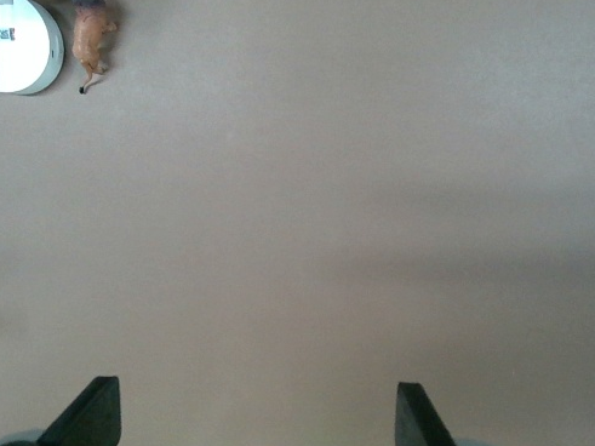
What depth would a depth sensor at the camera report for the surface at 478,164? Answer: 615 millimetres
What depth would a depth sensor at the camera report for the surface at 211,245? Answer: 636 millimetres
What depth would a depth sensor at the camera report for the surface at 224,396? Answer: 681 millimetres
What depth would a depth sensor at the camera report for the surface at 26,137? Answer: 607 millimetres
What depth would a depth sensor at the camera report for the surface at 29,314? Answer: 657 millimetres
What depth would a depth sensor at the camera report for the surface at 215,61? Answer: 589 millimetres
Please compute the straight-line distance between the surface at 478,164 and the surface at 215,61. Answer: 362 millimetres
